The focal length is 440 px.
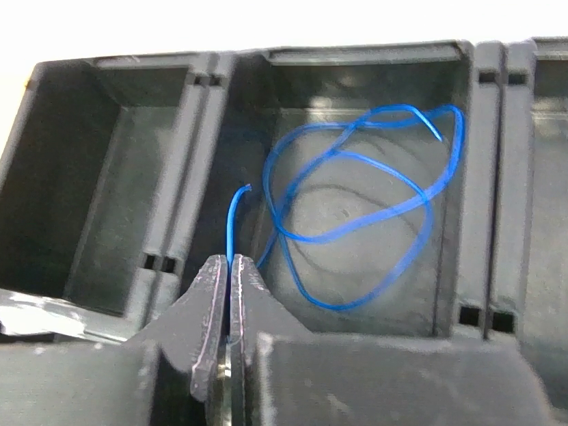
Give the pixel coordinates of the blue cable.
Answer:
(350, 209)

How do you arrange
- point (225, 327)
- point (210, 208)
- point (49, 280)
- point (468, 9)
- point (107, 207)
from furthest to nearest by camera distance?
1. point (107, 207)
2. point (49, 280)
3. point (468, 9)
4. point (210, 208)
5. point (225, 327)

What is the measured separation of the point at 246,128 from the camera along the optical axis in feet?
0.75

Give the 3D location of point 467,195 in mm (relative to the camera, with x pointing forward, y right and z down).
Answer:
(163, 63, -6)

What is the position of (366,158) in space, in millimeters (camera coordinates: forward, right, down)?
(260, 46, -31)

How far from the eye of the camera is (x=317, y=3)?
236 millimetres

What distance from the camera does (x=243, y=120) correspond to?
0.741 feet

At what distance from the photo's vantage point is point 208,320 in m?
0.09

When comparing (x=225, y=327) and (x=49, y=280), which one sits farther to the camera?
(x=49, y=280)

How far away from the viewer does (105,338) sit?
17.8 cm

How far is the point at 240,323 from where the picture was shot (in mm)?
88

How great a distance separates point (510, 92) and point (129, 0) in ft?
0.69

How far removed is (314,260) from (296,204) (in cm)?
3.5

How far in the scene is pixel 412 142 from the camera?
0.26 metres

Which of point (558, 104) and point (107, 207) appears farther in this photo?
point (107, 207)

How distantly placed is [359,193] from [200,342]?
190mm

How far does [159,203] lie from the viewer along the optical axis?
0.19 m

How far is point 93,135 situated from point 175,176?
12.9cm
